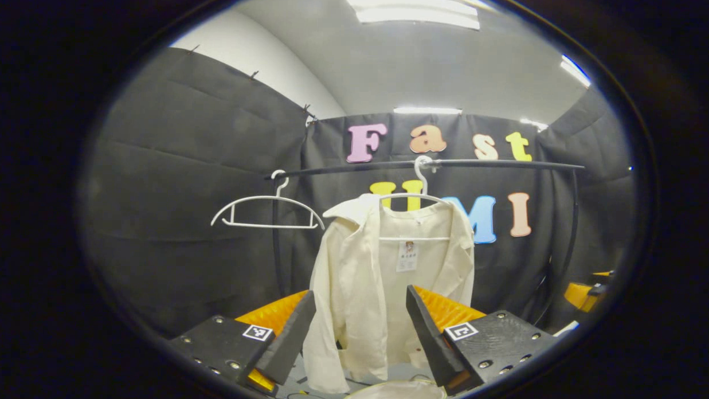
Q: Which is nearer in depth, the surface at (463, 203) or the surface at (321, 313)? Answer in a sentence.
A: The surface at (321, 313) is nearer the lens.
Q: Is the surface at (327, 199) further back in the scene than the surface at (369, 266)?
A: Yes
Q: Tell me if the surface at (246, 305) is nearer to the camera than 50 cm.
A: No
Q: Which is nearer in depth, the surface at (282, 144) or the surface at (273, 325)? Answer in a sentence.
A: I'd say the surface at (273, 325).
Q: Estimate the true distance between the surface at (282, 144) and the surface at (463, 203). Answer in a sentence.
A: It's about 129.0 cm.
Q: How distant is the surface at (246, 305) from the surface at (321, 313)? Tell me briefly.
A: Around 88.5 cm, point to point.
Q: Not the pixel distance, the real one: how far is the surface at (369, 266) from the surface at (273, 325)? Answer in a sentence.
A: The distance is about 21.5 cm.
